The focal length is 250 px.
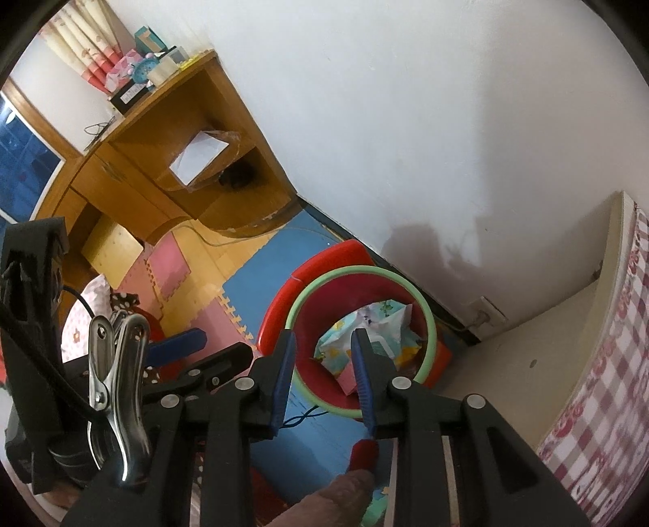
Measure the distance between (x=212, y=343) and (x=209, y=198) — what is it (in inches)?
28.22

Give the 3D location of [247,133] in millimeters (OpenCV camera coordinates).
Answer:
(-244, -441, 685)

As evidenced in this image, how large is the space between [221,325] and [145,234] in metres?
0.874

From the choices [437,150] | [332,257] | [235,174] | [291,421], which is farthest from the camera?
[235,174]

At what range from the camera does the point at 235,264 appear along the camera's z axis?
1.135 meters

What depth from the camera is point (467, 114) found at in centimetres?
19.3

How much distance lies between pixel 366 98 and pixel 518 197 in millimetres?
241

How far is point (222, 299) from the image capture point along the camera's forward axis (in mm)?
1101

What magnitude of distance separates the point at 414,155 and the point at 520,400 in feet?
1.196

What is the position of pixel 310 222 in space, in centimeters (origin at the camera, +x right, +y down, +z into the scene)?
(-6.0, -21.9, 110.3)

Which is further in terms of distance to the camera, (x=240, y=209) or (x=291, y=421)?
(x=240, y=209)

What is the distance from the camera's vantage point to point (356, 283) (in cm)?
45.1

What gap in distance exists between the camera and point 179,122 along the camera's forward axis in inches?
29.76

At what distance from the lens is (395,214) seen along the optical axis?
0.498 meters

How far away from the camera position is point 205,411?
0.217 ft

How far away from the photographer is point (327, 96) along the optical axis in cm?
34.3

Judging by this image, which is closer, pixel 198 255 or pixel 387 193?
pixel 387 193

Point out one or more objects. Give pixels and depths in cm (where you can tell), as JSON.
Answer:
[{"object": "thin cable", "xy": [219, 243]}, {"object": "thin blue cord", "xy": [304, 418]}, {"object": "wooden cabinet", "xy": [170, 170], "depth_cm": 86.6}]
